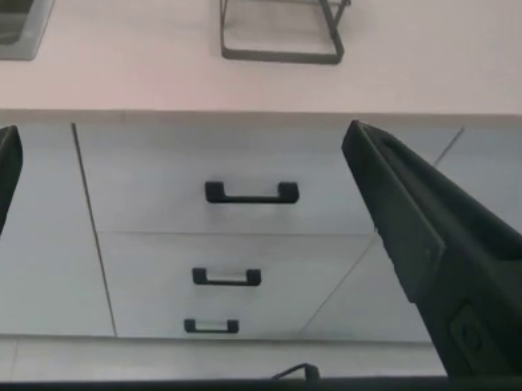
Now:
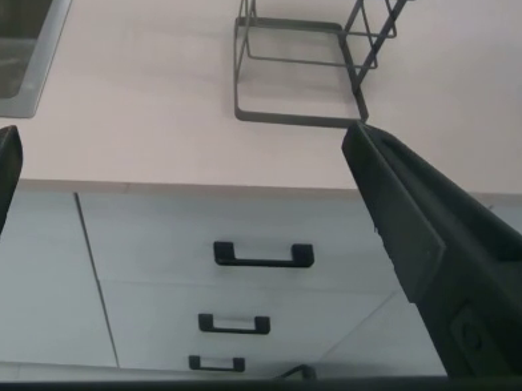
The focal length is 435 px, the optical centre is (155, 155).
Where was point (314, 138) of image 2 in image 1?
[296, 73]
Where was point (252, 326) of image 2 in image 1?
[244, 278]
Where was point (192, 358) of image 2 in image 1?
[187, 322]
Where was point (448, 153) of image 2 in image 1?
[420, 85]
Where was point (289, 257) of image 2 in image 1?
[276, 193]
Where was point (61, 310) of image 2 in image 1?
[60, 266]
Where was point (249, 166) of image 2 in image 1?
[236, 97]
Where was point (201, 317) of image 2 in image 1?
[195, 271]
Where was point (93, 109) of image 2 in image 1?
[89, 53]
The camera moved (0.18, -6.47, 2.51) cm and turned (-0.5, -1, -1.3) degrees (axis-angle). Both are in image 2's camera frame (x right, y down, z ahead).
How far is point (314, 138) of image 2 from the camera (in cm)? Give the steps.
Same point in image 1: (296, 73)
Lens distortion: small
With the camera's turn undone = (296, 73) rotated by (0.5, 1, 1.3) degrees = (307, 72)
Disparity in y = 72 - 138 = -66 px
Pixels from centre = 72 - 155 = -83 px
Depth = (focal length × move down - pixels from centre × move ahead) / disparity = (435 × (-6.47) - (-83) × 2.51) / (-66) = (-2814.45 - (-208.33)) / (-66) = -2606.12 / (-66) = 39.5 cm
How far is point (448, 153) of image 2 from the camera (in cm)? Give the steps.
Same point in image 1: (420, 85)
Lens distortion: small
With the camera's turn undone = (420, 85) rotated by (0.5, 1, 1.3) degrees = (432, 87)
Disparity in y = 87 - 153 = -66 px
Pixels from centre = 87 - 155 = -68 px
Depth = (focal length × move down - pixels from centre × move ahead) / disparity = (435 × (-6.47) - (-68) × 2.51) / (-66) = (-2814.45 - (-170.68)) / (-66) = -2643.77 / (-66) = 40.1 cm
